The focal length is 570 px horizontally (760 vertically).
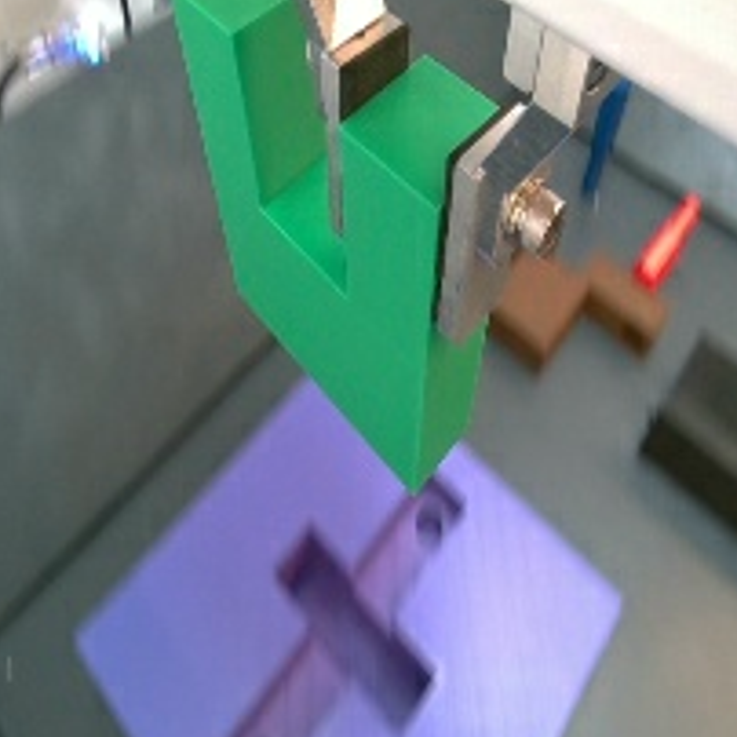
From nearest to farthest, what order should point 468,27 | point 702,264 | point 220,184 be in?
point 220,184 < point 702,264 < point 468,27

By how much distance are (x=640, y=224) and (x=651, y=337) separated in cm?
13.6

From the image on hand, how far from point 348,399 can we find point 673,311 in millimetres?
412

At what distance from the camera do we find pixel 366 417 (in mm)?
206

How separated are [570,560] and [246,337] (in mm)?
283

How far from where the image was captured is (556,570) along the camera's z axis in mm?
346

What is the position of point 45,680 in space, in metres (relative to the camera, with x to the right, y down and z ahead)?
(-0.211, 0.153, 0.373)

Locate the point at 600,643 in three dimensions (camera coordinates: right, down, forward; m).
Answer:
(0.134, 0.119, 0.326)

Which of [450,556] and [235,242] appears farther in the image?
[450,556]

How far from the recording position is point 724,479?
393 millimetres

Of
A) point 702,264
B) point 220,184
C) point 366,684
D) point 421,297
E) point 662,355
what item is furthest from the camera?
point 702,264

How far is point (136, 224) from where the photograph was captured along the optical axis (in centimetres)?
42.7

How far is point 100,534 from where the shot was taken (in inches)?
16.51

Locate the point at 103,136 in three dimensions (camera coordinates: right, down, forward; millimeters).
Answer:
(-190, -125, 411)

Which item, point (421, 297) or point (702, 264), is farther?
point (702, 264)

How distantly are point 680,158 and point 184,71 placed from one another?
0.472m

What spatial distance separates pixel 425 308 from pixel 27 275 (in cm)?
34.2

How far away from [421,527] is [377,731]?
11.3cm

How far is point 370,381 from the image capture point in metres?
0.190

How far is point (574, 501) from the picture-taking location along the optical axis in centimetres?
42.5

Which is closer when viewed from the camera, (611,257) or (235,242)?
(235,242)

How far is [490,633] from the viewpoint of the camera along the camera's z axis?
330 millimetres

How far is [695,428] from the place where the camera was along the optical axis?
39.6cm
